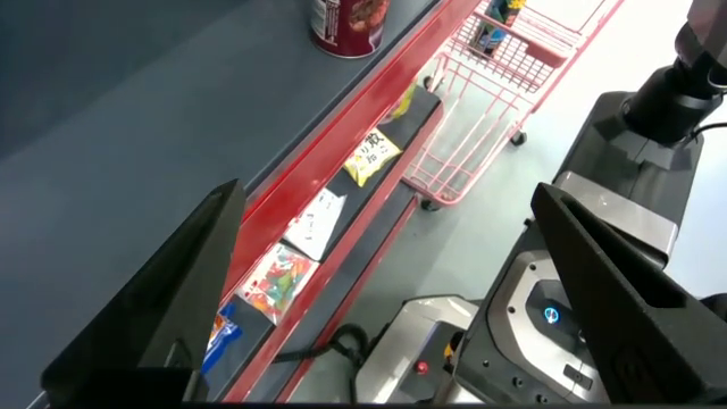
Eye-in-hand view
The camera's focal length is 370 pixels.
Prompt: Would you say the spot at pixel [329, 149] or the spot at pixel [541, 255] is farther from the camera? Use a full sentence.
Response: Comparing the spot at pixel [541, 255] and the spot at pixel [329, 149], the more distant object is the spot at pixel [541, 255].

Prompt: How far is the spot at pixel [539, 275] from me, looking through this camera? Use a full sentence.
Response: The camera sees the spot at pixel [539, 275] at a depth of 0.403 m.

Prompt: I'd like to know which is nearer the camera: the spot at pixel [634, 318] or the spot at pixel [327, 367]. Use a full sentence.
Response: In this photo, of the spot at pixel [634, 318] and the spot at pixel [327, 367], the one closer to the camera is the spot at pixel [634, 318].

Prompt: 0.12 m: is the spot at pixel [365, 21] farther than that from the camera?
Response: yes

